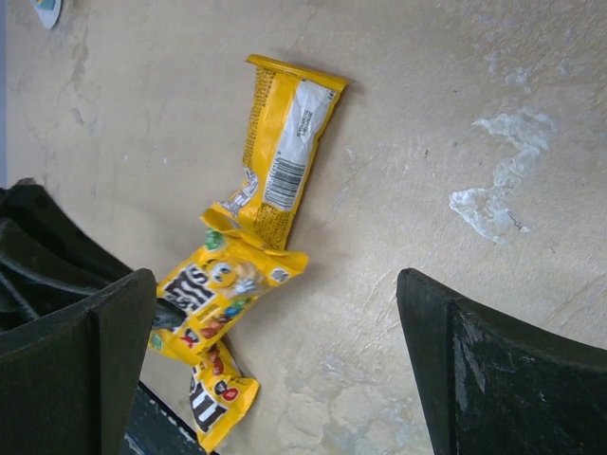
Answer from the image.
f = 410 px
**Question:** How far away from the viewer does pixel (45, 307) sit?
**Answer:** 23.0 cm

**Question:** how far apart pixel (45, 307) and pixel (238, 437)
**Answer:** 18.1 cm

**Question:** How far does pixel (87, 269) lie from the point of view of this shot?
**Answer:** 24.6 cm

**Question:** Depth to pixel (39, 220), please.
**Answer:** 22.9 cm

